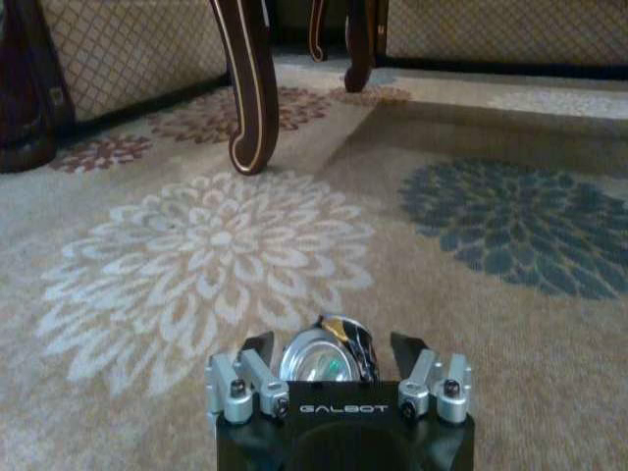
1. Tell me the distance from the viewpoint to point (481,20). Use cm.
Around 143.3 cm.
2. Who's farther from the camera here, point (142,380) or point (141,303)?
Point (141,303) is further away.
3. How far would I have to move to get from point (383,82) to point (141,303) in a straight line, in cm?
Just about 120.7 cm.
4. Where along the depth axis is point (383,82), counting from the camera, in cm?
Approximately 133.1 cm.
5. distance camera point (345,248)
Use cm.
44.9 cm or so.
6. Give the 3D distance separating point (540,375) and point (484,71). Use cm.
About 149.3 cm apart.
